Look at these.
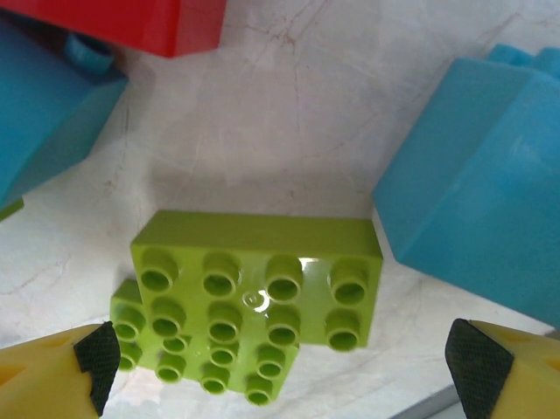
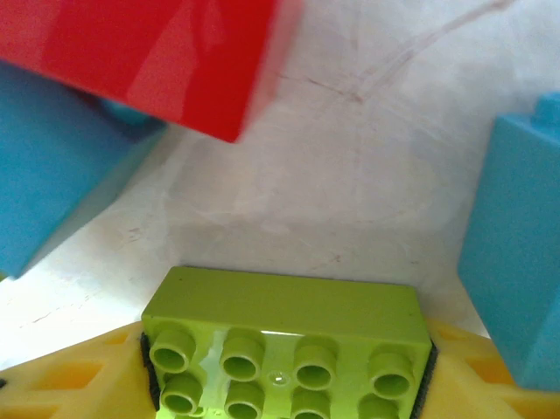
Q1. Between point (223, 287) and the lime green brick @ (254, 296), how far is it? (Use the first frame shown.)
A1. 0.3 inches

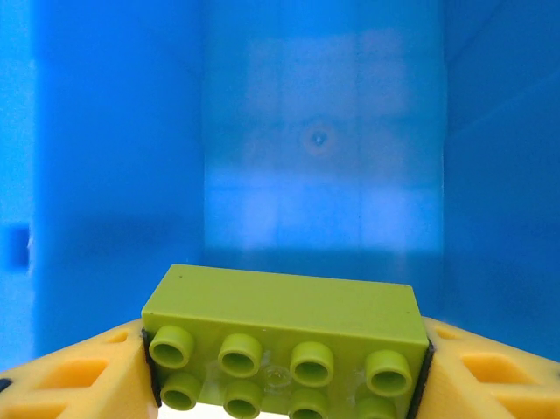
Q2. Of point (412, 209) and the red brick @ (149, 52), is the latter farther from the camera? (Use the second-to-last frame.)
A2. nope

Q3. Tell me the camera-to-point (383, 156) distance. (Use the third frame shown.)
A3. 6.9 inches

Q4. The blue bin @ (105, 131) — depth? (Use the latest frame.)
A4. 4.4 inches

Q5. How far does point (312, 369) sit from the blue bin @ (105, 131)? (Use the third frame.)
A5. 3.8 inches

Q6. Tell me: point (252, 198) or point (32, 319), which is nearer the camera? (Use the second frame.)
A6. point (252, 198)

